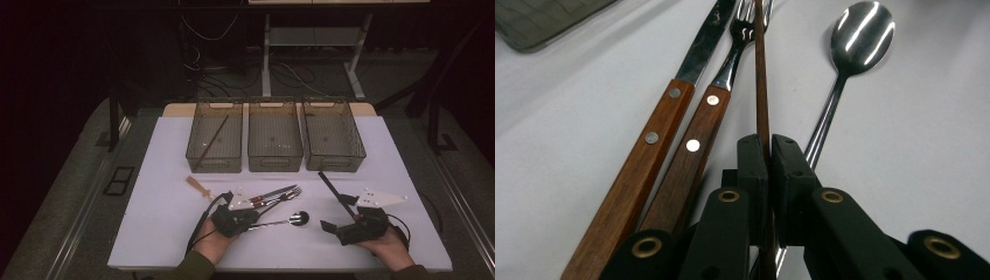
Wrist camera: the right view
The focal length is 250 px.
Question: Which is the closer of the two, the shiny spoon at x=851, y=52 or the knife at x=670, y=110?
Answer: The knife

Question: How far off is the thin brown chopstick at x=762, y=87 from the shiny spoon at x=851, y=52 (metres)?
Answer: Around 0.061 metres

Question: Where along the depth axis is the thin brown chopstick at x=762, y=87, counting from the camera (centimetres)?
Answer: Around 13.3 centimetres

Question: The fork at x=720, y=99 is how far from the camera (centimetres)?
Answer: Around 12.7 centimetres

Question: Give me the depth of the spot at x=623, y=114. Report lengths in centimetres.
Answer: Around 12.9 centimetres

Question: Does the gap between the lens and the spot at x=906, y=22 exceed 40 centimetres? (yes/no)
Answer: No

